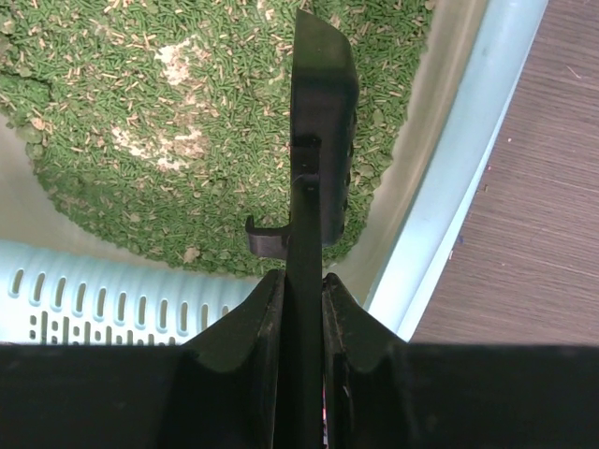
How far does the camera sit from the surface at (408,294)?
0.206 m

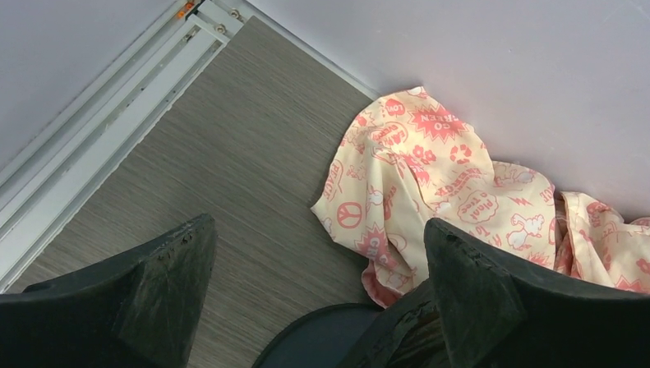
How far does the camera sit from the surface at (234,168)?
0.369 m

